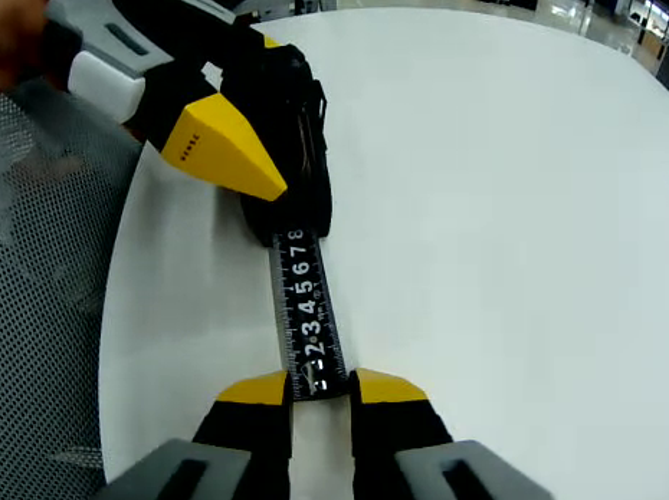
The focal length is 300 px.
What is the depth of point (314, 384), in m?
0.106
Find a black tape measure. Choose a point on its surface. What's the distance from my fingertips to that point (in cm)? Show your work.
Where the fingertips would meet: at (333, 367), depth ~ 12.5 cm
Black tape measure: at (317, 369), depth ~ 11.0 cm
Forward = object depth - fingertip depth = 11.0 - 12.5 = -1.5 cm
Right of the fingertips ~ -0.7 cm
Down from the fingertips ~ -0.6 cm
Straight-line distance = sqrt(forward**2 + right**2 + down**2) = sqrt((-1.5)**2 + (-0.7)**2 + (-0.6)**2) = 1.8 cm
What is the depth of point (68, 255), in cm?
15.5
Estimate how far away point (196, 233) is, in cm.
17.5
